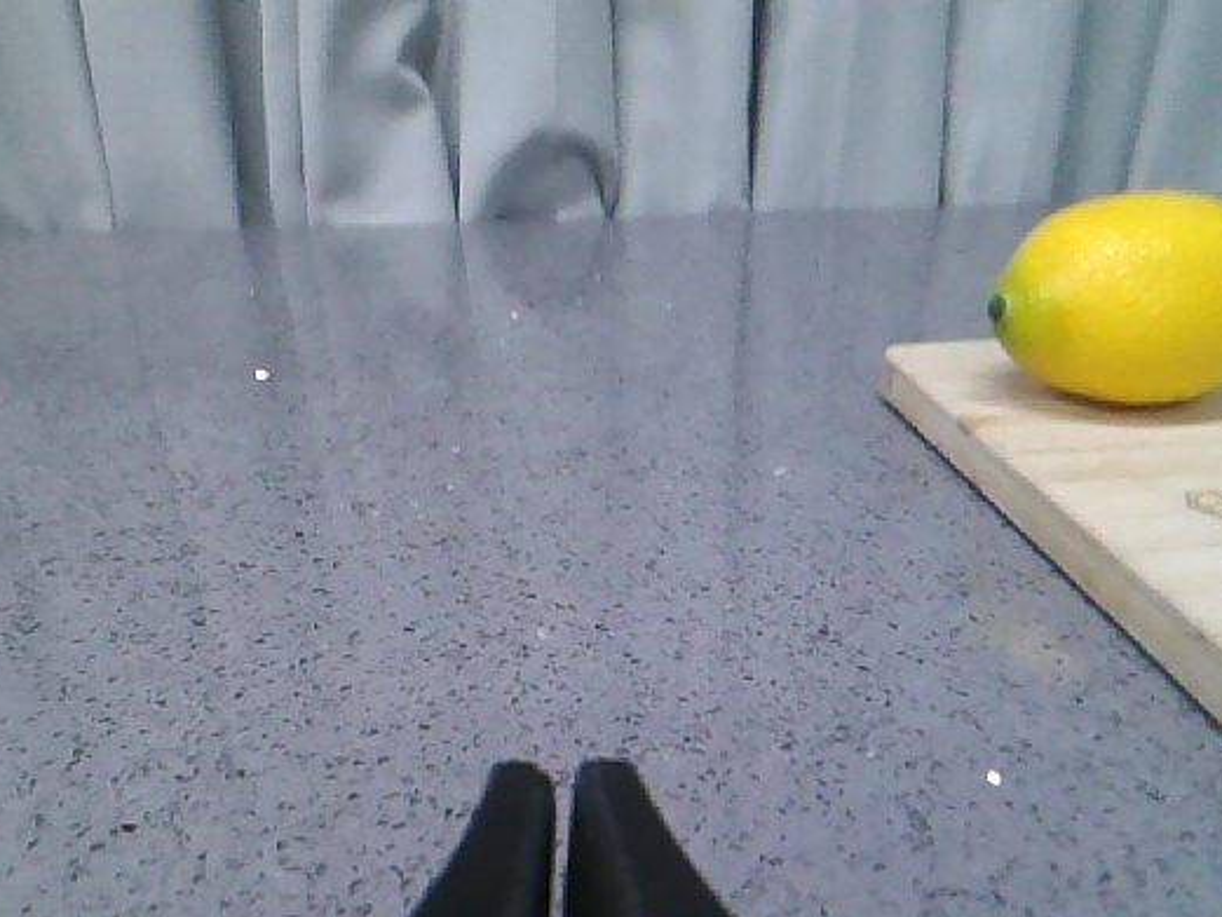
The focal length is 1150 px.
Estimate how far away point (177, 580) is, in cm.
30.7
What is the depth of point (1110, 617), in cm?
28.1
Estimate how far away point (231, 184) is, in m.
0.685
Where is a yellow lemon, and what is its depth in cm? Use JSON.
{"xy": [1138, 299], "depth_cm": 32.2}
